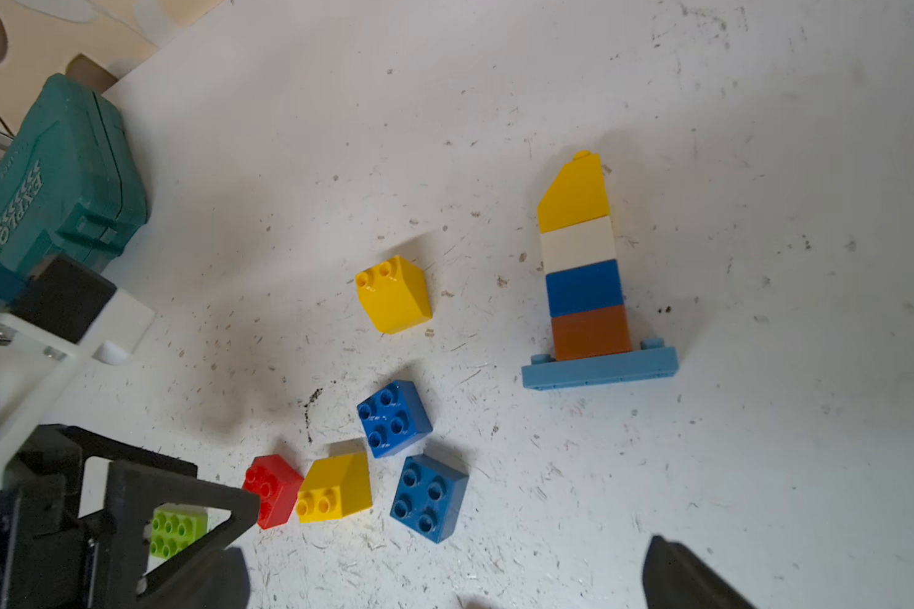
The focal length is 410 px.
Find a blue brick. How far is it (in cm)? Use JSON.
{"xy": [426, 506], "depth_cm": 21.9}
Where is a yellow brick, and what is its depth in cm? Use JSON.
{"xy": [336, 489], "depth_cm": 23.5}
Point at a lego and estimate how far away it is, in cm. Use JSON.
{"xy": [393, 291], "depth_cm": 23.9}
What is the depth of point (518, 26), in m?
0.263
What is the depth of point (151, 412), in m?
0.363
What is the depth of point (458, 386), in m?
0.242
